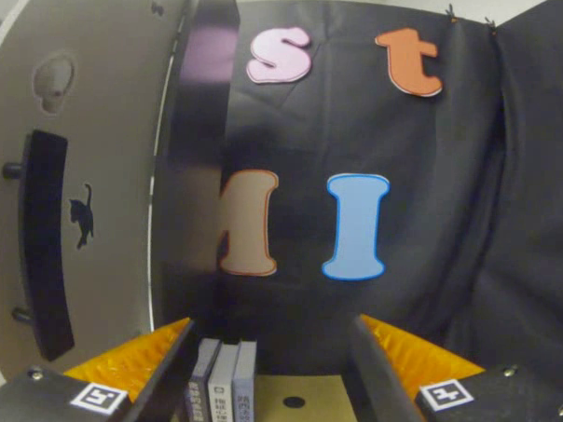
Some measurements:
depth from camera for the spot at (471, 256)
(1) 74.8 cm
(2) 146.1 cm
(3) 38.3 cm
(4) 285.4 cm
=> 1
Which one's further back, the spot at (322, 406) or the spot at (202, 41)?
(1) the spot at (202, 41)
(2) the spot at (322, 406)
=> 2
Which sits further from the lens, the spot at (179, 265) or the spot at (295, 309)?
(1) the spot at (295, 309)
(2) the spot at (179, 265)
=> 1
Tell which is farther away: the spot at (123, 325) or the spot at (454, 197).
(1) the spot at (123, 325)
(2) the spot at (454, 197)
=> 2
